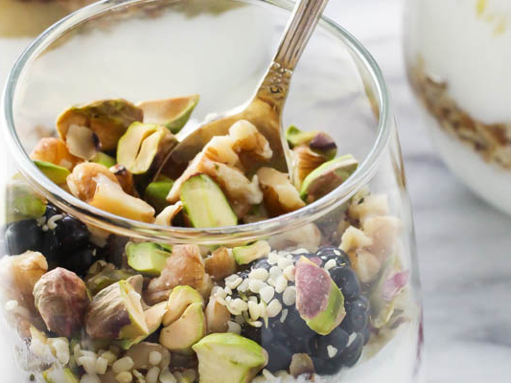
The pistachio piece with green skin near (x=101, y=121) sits 0.394 meters from the camera.
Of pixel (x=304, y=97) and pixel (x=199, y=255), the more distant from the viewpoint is pixel (x=304, y=97).
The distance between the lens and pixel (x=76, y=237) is 0.348 meters.
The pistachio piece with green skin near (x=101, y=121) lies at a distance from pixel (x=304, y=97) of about 0.054 meters.
